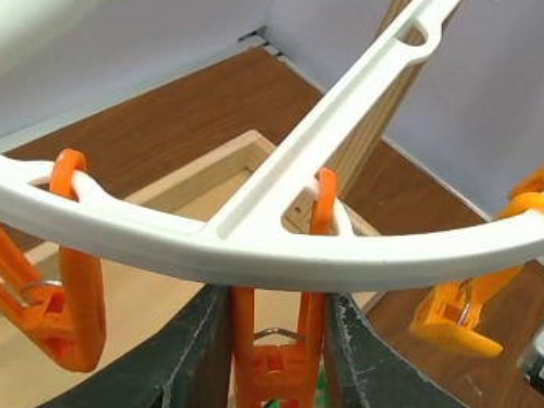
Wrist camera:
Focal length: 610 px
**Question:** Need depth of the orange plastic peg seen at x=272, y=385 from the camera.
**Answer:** 14.2 cm

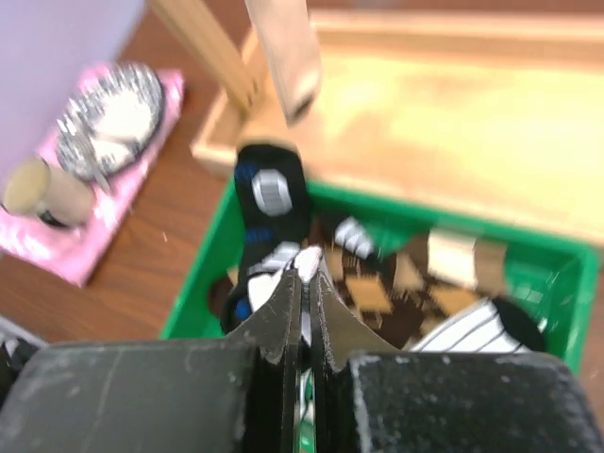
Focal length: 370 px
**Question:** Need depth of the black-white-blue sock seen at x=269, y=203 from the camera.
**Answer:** 42.6 cm

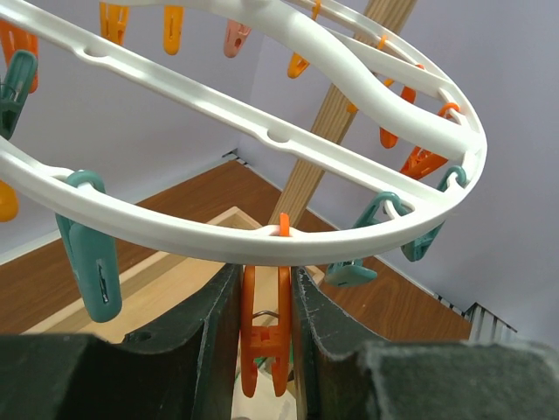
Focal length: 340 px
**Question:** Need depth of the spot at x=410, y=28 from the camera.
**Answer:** 62.1 cm

